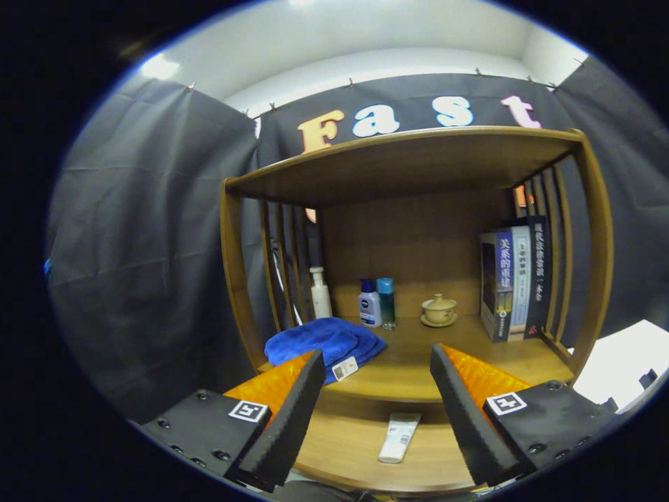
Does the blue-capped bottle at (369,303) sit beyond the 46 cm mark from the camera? Yes.
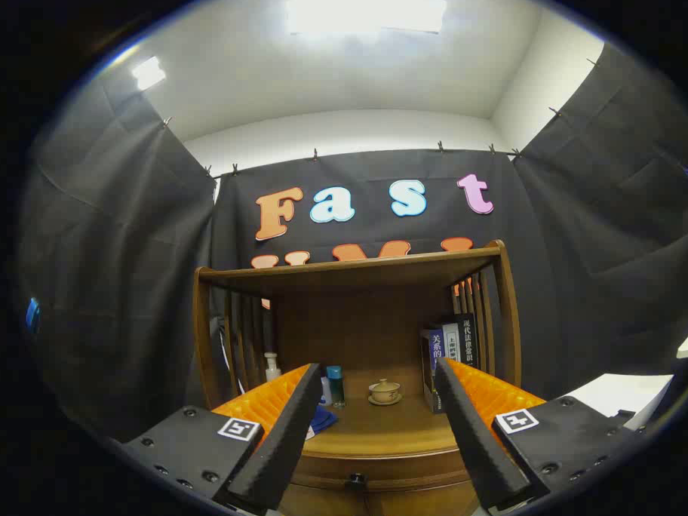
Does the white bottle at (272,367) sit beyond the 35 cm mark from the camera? Yes.
